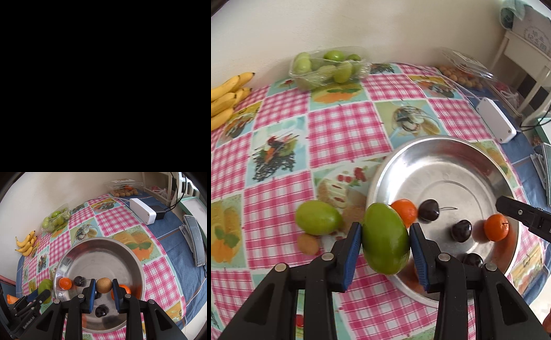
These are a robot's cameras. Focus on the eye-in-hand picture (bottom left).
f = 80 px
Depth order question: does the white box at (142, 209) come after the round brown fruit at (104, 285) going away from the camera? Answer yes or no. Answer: Yes
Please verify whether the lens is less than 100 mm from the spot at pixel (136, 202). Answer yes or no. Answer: No
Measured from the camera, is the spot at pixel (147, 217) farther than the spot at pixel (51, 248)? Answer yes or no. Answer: No
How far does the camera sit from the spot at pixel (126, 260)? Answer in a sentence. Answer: The estimated depth of the spot at pixel (126, 260) from the camera is 181 mm.
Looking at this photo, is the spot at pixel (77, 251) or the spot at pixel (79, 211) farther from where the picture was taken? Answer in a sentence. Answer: Measured from the camera, the farther of the spot at pixel (77, 251) and the spot at pixel (79, 211) is the spot at pixel (79, 211).
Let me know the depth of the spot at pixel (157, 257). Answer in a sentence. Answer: The photo places the spot at pixel (157, 257) at a depth of 171 mm.
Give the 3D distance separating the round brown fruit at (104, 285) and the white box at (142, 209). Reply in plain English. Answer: Straight-line distance, the round brown fruit at (104, 285) to the white box at (142, 209): 242 mm.
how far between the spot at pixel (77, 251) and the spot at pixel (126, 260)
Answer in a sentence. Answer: In the real scene, the spot at pixel (77, 251) and the spot at pixel (126, 260) are separated by 138 mm, point to point.
